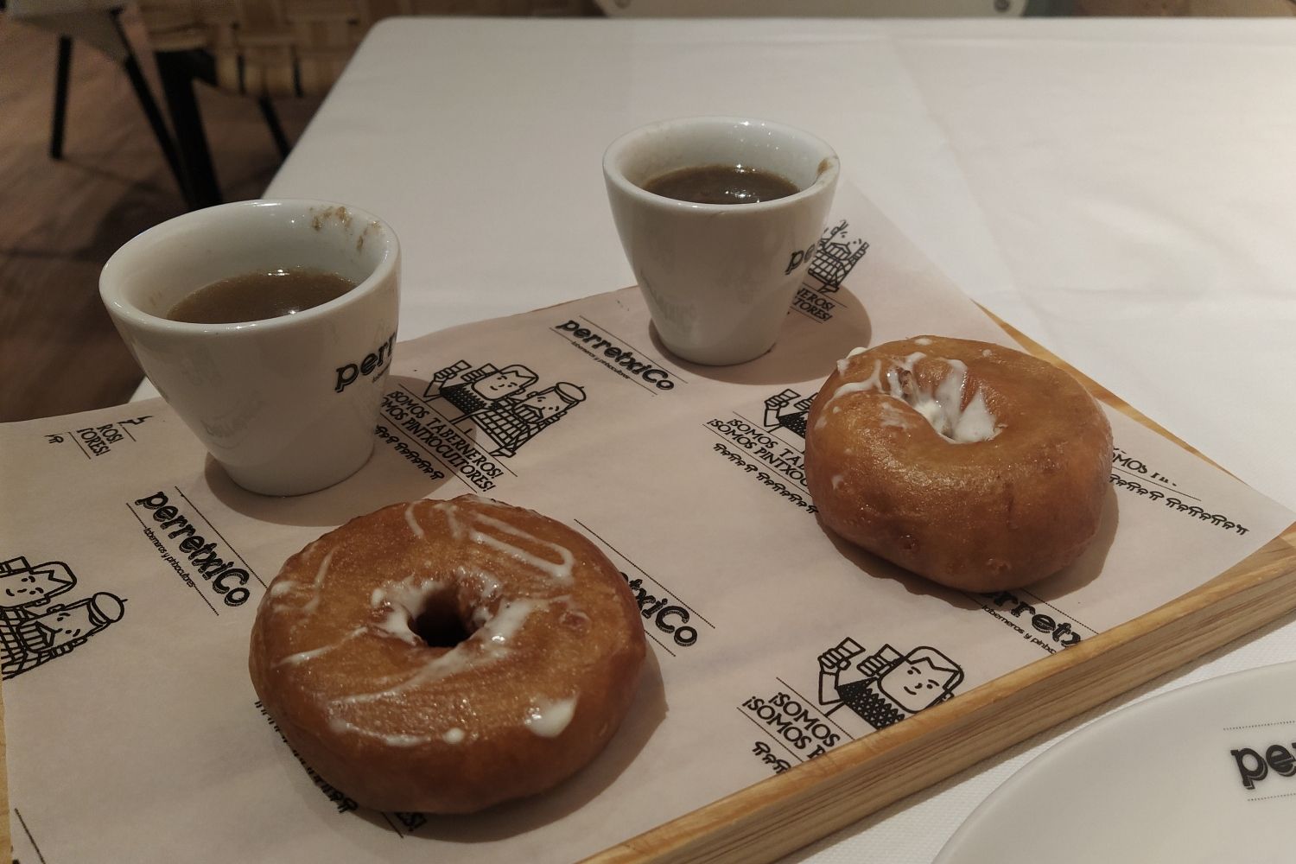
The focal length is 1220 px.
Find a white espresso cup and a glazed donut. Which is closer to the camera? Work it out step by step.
White espresso cup: pixel (274, 362), depth ≈ 29.9 cm
Glazed donut: pixel (447, 656), depth ≈ 25.7 cm
Comparison: 25.7 < 29.9
Answer: glazed donut
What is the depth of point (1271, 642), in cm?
29.7
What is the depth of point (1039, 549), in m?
0.29
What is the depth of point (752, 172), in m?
0.38
